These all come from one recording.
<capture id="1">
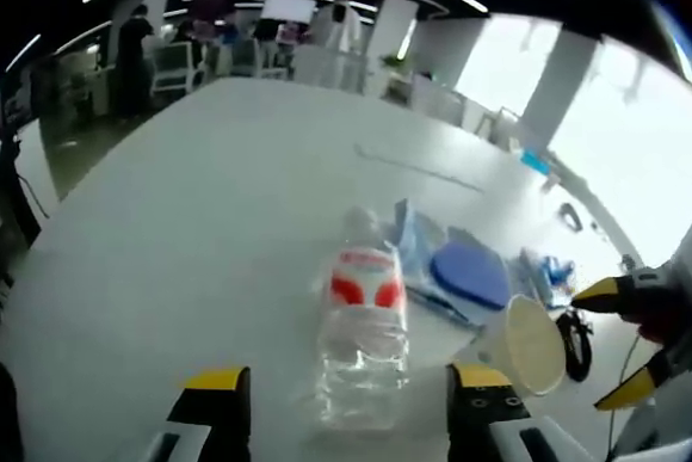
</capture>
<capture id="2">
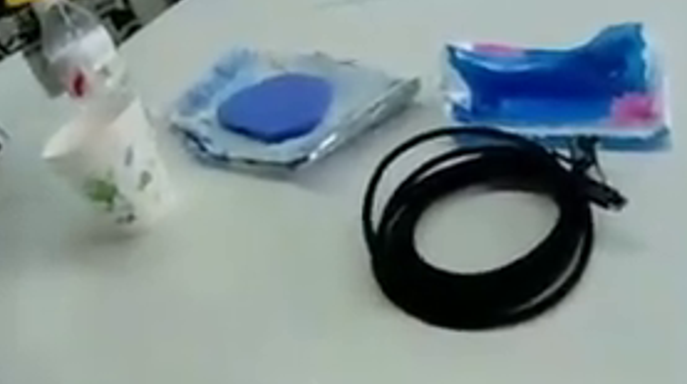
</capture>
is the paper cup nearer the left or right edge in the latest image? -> Left.
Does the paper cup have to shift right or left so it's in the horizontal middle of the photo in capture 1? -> Left.
